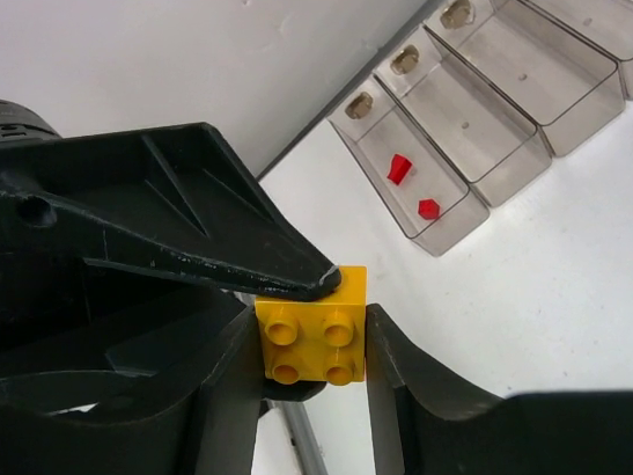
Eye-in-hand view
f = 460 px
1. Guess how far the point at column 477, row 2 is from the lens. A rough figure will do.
0.54 m
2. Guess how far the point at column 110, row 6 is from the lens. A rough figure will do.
0.57 m
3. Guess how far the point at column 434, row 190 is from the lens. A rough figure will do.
0.52 m
